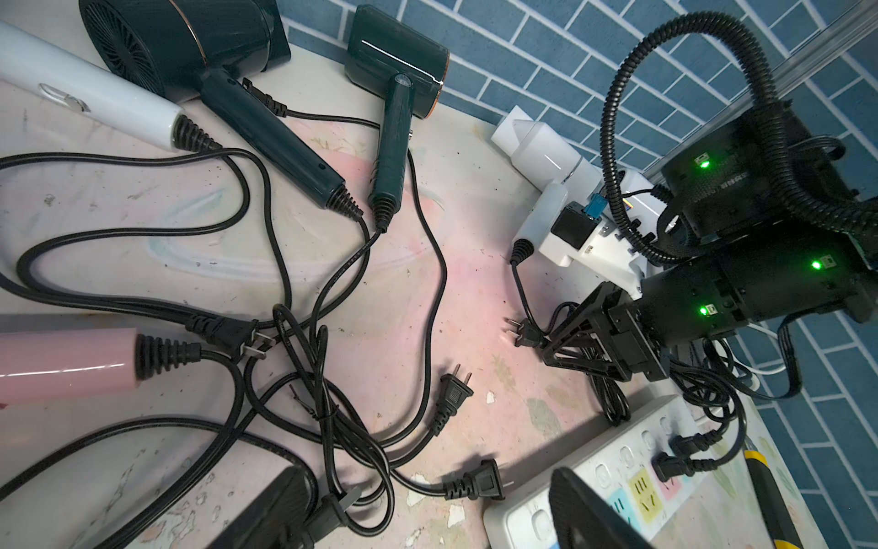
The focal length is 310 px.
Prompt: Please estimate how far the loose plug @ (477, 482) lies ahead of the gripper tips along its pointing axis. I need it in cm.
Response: About 8.6 centimeters.

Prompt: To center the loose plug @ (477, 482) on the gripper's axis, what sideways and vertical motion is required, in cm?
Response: 3.7 centimeters right / 13.7 centimeters down.

